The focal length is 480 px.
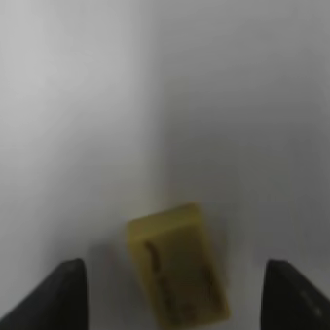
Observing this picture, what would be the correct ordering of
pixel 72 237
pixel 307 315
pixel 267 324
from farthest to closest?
pixel 72 237
pixel 267 324
pixel 307 315

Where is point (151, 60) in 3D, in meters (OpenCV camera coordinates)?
(-0.003, -0.026, 0.122)

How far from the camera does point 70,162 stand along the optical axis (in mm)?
129

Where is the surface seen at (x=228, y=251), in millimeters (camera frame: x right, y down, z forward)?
(18, 25, 137)

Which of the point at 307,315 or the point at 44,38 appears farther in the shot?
the point at 44,38

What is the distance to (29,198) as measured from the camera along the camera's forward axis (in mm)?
131

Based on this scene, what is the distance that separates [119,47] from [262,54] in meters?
0.036

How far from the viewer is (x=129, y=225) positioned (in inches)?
5.17

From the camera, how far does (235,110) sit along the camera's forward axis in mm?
126

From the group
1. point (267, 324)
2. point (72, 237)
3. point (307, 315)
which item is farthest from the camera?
point (72, 237)

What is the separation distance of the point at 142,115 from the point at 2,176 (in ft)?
0.136

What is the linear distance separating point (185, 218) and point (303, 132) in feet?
0.127

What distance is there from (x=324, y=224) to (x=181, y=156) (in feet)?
0.149

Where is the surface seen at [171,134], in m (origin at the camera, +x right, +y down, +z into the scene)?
(0.002, -0.008, 0.127)

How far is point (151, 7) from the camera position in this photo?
0.118 metres

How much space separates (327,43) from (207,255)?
6.3 cm

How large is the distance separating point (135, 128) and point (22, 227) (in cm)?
4.2

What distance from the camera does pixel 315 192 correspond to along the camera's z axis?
0.133 meters

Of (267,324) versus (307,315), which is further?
(267,324)

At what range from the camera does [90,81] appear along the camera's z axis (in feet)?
0.402

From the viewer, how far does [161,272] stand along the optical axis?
0.128 metres

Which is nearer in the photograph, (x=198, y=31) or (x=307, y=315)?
(x=307, y=315)

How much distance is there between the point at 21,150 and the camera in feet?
0.417
